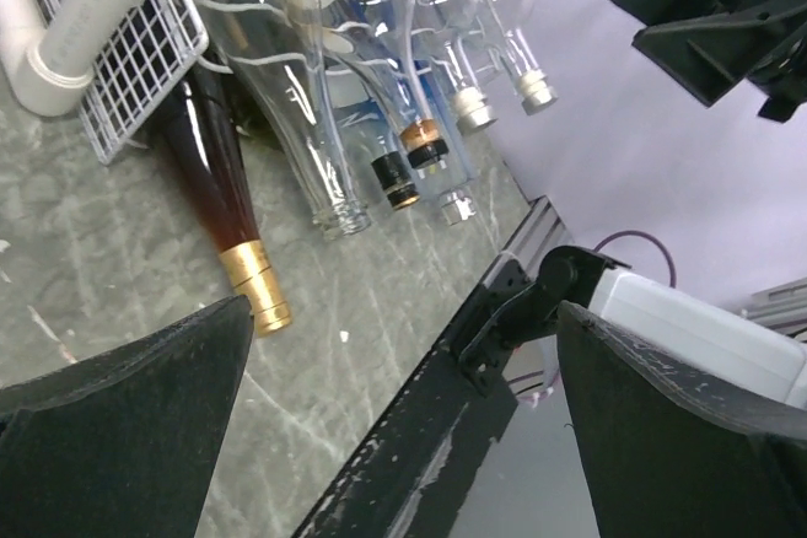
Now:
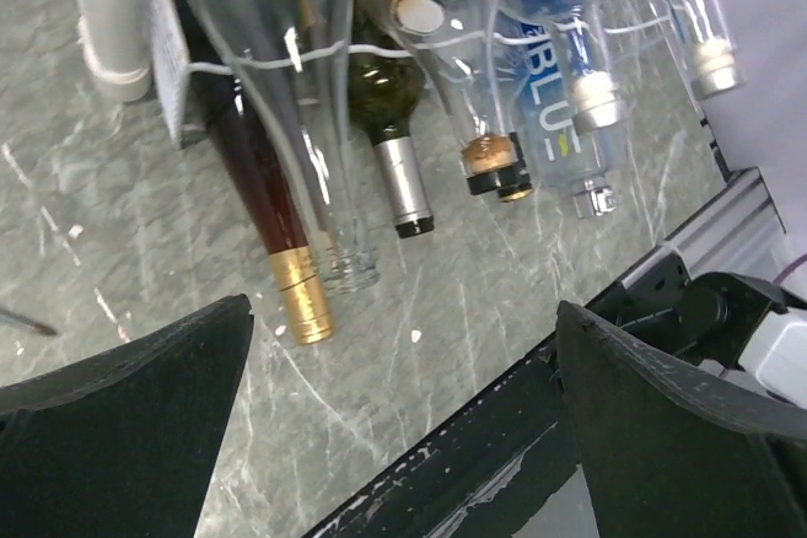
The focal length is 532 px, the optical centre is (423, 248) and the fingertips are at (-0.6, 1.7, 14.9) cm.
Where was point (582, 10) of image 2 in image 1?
[446, 50]
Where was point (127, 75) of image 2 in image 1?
[74, 80]
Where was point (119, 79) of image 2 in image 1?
[66, 82]
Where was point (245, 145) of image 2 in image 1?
[195, 150]
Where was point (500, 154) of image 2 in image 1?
[433, 131]
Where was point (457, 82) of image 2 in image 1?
[387, 86]
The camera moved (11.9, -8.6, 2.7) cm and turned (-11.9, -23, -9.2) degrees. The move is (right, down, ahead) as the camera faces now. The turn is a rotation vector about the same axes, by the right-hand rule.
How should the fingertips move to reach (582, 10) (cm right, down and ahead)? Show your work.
Same point in image 1: (446, 50)
Lens distortion: small
With the camera's turn undone = (446, 50) rotated by (11.9, 23, 9.2) degrees = (746, -98)
Shift in x = 746 - 582 = 164 px
Pixels from centre = 746 - 423 = 323 px
Depth = (focal length * move right - pixels from centre * move ahead) / shift = (532 * 11.9 - 323 * 2.7) / 164 = (6330.8 - 872.1) / 164 = 5458.7 / 164 = 33.3 cm
Right of the camera: about 10.0 cm
Down from the camera: about -15.1 cm
From the fingertips = (right, down, depth) - fingertips = (10.0, -15.1, 33.3) - (-0.6, 1.7, 14.9) = (10.6, -16.8, 18.4) cm
Would closing now pinch that exact spot? no
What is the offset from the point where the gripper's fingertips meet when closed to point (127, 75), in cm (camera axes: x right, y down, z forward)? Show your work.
Same point in image 1: (74, 80)
Lens distortion: small
With the camera's turn undone = (74, 80) rotated by (11.9, 23, 9.2) degrees = (345, -51)
Shift in x = 345 - 127 = 218 px
Pixels from centre = 345 - 423 = -78 px
Depth = (focal length * move right - pixels from centre * move ahead) / shift = (532 * 11.9 - (-78) * 2.7) / 218 = (6330.8 - (-210.6)) / 218 = 6541.4 / 218 = 30.0 cm
Right of the camera: about -16.9 cm
Down from the camera: about -9.9 cm
From the fingertips = (right, down, depth) - fingertips = (-16.9, -9.9, 30.0) - (-0.6, 1.7, 14.9) = (-16.3, -11.6, 15.1) cm
Would closing now pinch that exact spot? no
